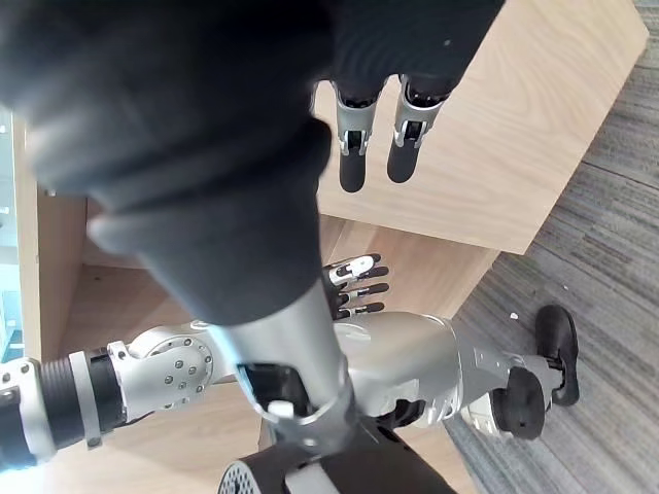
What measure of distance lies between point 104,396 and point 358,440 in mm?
188

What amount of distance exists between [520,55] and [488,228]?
308 millimetres

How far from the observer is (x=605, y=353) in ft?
1.854

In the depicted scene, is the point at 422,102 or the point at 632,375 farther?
the point at 632,375

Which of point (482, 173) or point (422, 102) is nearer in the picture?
point (422, 102)

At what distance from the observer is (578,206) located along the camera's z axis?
2.034 ft

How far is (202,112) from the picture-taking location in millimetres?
41

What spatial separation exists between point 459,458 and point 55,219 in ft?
2.974

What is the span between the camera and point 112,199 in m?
0.050

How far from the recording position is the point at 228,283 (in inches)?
2.49

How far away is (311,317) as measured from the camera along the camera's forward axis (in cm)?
10.3

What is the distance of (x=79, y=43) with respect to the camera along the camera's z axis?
3.5 cm

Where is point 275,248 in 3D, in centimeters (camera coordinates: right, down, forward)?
(-0.9, -0.2, 6.1)

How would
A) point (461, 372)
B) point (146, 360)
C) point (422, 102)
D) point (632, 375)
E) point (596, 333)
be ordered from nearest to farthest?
1. point (422, 102)
2. point (146, 360)
3. point (461, 372)
4. point (632, 375)
5. point (596, 333)

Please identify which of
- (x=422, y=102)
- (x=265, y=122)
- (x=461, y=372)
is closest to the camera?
(x=265, y=122)

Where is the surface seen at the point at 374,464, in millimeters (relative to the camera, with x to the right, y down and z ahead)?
(28, 109, 165)

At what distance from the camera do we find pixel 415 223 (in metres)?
0.550

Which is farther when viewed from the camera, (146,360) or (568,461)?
(568,461)

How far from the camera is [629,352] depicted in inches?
21.09

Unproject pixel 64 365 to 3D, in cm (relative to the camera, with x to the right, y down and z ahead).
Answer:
(-18.9, 7.8, 22.8)

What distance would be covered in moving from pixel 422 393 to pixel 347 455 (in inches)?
6.46

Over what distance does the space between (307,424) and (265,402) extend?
1.11 inches

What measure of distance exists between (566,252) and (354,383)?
2.034ft
